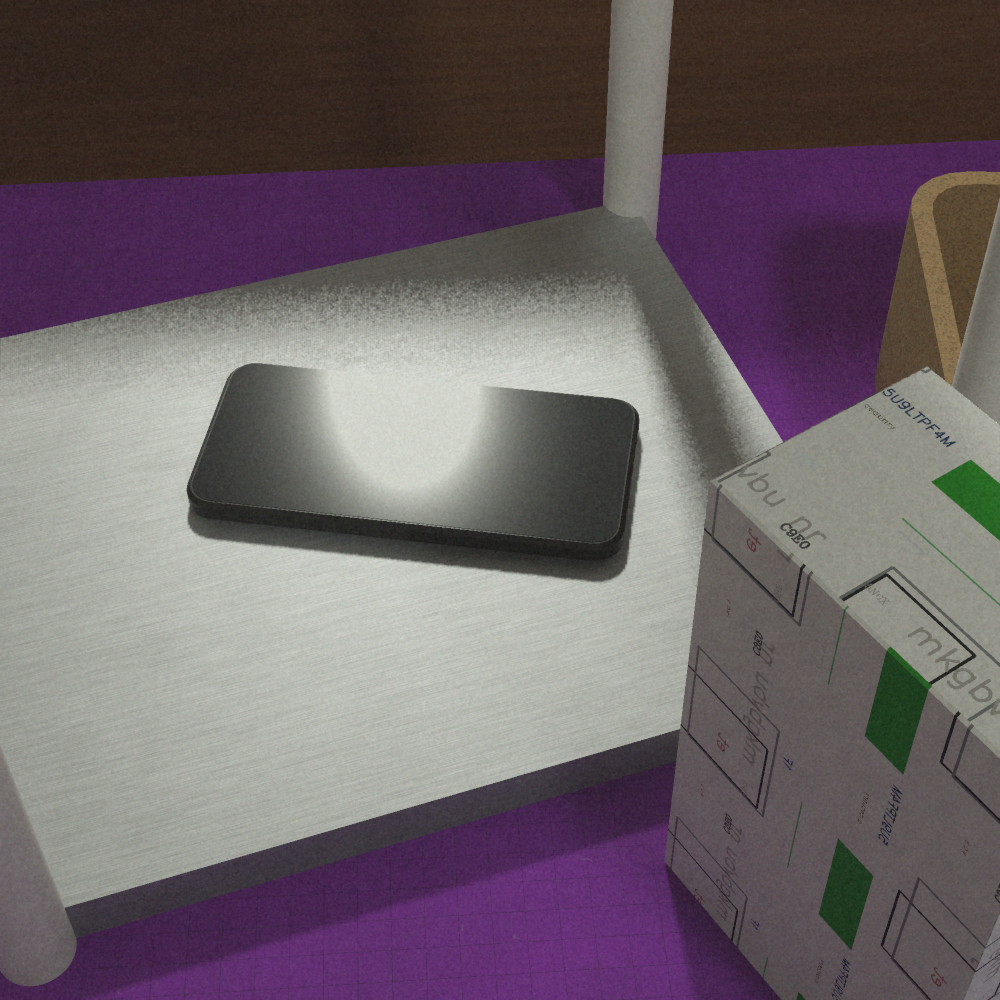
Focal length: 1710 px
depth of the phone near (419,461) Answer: About 556 millimetres from the camera.
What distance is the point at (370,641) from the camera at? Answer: It's about 517 millimetres away.
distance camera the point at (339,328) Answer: Roughly 612 millimetres.
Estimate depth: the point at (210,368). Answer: 599 millimetres, roughly.
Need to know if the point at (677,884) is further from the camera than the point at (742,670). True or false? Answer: True.
